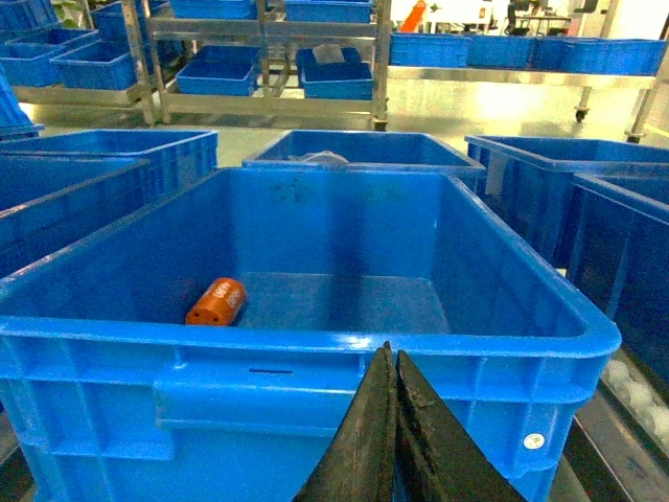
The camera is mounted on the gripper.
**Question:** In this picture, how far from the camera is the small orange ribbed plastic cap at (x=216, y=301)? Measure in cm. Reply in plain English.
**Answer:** The small orange ribbed plastic cap at (x=216, y=301) has a depth from the camera of 47 centimeters.

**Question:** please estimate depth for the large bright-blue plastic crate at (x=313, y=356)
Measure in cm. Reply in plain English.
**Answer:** The distance between the lens and the large bright-blue plastic crate at (x=313, y=356) is 19 centimeters.

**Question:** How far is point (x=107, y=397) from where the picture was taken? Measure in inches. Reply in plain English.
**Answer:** Point (x=107, y=397) has a depth from the camera of 8 inches.

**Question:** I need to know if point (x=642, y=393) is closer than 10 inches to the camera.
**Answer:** nope

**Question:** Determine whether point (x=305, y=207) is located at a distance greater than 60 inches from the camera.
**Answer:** nope

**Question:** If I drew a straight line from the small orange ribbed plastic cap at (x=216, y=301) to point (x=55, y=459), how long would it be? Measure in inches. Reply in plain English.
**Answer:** Measured in 3D, the distance from the small orange ribbed plastic cap at (x=216, y=301) to point (x=55, y=459) is 10 inches.

